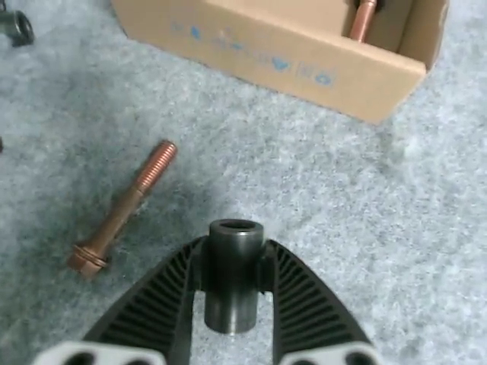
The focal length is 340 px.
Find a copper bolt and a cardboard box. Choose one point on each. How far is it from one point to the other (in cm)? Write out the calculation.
Copper bolt: at (87, 260), depth ≈ 15.4 cm
Cardboard box: at (290, 47), depth ≈ 15.4 cm
Offset across the image ≈ 13.2 cm
Depth offset = 15.4 − 15.4 = 0.0 cm
Straight-line distance = √(offset across the image² + depth offset²) = √(13.2² + 0.0²) = 13.2 cm
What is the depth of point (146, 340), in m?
0.078
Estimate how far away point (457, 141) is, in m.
0.190
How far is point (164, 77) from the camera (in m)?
0.191
